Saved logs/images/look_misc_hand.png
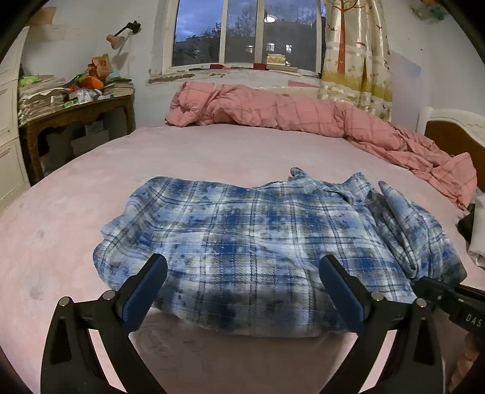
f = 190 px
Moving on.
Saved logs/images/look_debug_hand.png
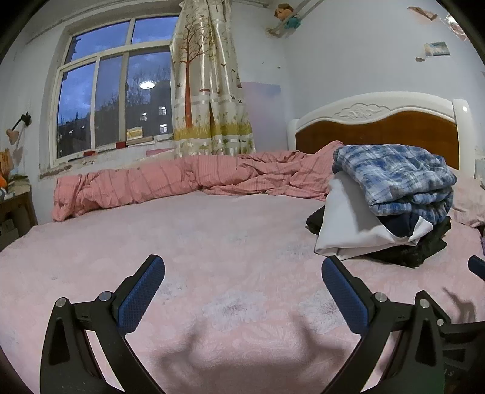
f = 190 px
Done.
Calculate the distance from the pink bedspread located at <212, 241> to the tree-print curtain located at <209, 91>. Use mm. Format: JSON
{"result_mm": 1110}

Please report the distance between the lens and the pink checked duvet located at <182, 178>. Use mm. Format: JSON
{"result_mm": 1024}

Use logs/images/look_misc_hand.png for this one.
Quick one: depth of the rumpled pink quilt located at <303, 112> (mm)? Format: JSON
{"result_mm": 824}

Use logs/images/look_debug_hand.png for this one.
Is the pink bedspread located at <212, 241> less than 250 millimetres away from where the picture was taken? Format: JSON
{"result": false}

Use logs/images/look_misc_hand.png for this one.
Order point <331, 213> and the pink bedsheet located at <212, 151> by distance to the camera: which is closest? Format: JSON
{"result": "point <331, 213>"}

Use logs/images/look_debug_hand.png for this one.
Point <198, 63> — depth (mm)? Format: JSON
{"result_mm": 1027}

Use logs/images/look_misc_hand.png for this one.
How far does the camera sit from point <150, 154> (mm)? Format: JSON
{"result_mm": 478}

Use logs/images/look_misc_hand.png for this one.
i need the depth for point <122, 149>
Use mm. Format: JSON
{"result_mm": 521}

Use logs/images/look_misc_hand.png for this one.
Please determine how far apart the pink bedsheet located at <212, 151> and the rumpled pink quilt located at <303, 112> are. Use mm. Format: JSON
{"result_mm": 593}

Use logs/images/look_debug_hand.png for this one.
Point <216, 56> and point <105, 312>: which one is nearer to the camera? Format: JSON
{"result": "point <105, 312>"}

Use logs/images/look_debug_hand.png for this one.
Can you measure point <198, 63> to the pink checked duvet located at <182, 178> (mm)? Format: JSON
{"result_mm": 848}

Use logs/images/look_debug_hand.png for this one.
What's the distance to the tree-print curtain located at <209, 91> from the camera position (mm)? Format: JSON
{"result_mm": 1113}

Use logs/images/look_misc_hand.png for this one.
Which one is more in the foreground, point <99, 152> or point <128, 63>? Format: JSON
{"result": "point <99, 152>"}

